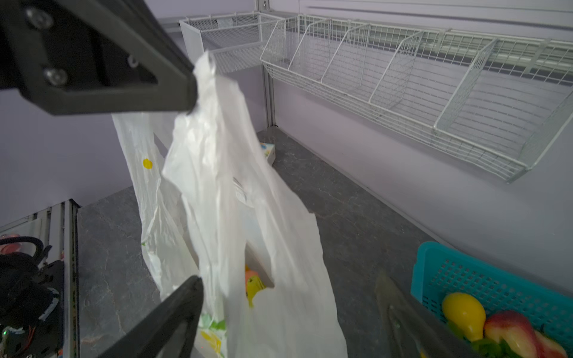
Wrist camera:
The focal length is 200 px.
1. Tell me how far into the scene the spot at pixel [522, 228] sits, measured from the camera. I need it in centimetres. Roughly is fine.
approximately 39 centimetres
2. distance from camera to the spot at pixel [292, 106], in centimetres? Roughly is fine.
approximately 80 centimetres
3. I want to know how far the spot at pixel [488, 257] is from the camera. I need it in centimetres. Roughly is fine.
approximately 46 centimetres
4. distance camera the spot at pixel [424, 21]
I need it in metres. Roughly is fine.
approximately 0.38 metres
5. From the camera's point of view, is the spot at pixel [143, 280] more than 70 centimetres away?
no
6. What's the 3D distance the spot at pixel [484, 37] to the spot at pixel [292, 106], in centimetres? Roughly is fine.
approximately 57 centimetres
